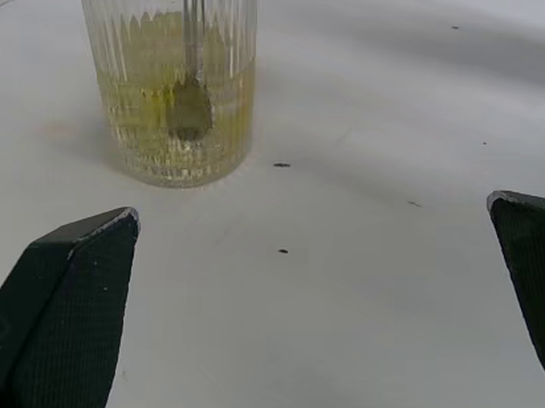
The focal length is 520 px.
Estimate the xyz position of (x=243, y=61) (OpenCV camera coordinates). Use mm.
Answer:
(-12, -59, 214)

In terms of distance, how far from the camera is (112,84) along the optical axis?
210 millimetres

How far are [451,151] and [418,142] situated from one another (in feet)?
0.053

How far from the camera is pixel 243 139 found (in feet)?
0.784

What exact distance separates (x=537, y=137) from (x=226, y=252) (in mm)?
171

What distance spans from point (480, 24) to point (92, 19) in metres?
0.257

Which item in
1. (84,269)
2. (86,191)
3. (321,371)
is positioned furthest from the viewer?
(86,191)

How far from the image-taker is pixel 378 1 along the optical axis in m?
0.356

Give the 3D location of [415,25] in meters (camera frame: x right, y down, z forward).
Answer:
(0.093, -0.116, 0.335)

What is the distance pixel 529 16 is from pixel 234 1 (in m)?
0.256

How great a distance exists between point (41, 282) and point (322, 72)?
248 mm

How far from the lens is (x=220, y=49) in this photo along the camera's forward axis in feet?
0.657

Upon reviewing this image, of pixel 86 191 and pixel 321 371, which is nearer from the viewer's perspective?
pixel 321 371

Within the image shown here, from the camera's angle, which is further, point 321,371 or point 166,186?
point 166,186

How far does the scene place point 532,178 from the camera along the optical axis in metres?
0.244

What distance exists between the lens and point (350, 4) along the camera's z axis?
1.152ft

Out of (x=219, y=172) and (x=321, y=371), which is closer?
(x=321, y=371)

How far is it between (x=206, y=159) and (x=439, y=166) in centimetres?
10.9

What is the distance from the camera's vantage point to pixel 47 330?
0.064m

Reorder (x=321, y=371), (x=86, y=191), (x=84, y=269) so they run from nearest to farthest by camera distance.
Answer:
(x=84, y=269) < (x=321, y=371) < (x=86, y=191)

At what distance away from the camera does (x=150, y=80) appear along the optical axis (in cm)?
20.1

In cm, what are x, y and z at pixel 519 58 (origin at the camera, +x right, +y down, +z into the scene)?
(15.0, -8.8, 31.5)

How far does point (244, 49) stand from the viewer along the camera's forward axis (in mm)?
213
